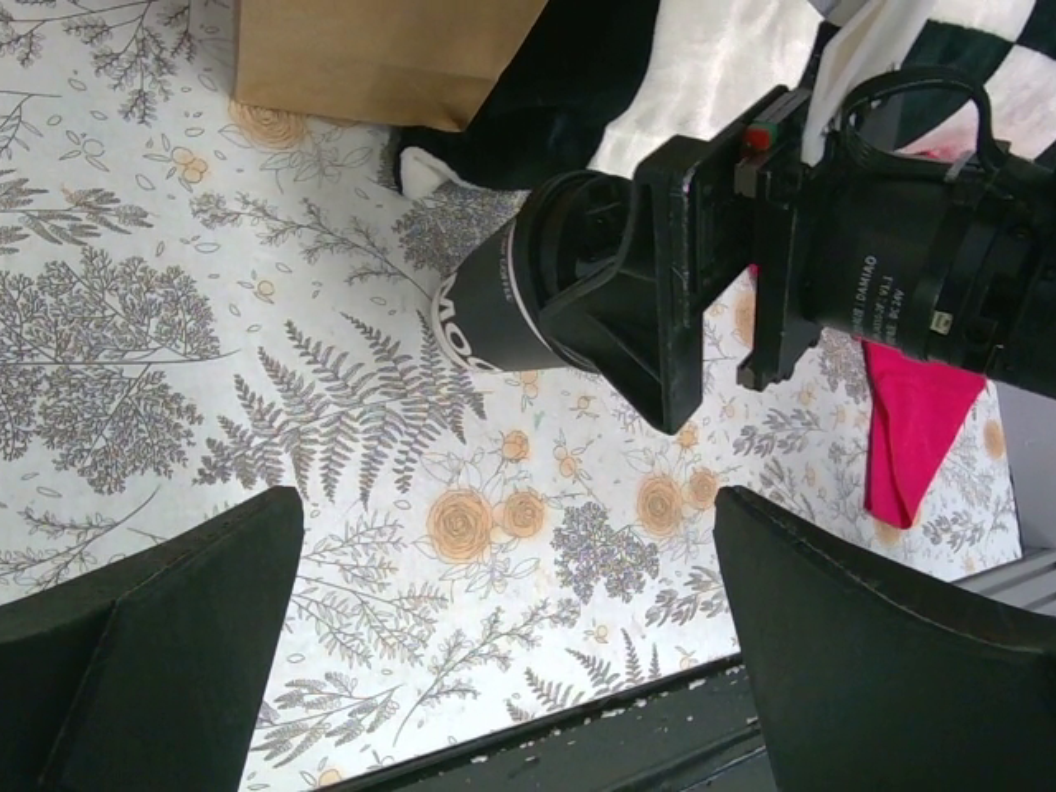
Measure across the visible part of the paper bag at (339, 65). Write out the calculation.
Real size: about 12.4 cm
Edges: (238, 65), (507, 65)
Size in the image = 507 - 238 = 269 px
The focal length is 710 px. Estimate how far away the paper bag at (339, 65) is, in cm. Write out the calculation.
Distance = focal length * real size / size in the image = 710 * 12.4 / 269 = 32.7 cm
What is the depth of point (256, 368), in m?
0.34
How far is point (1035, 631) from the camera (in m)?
0.07
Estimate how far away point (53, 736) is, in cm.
6.9
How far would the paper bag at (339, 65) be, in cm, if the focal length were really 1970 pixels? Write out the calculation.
Distance = focal length * real size / size in the image = 1970 * 12.4 / 269 = 90.8 cm
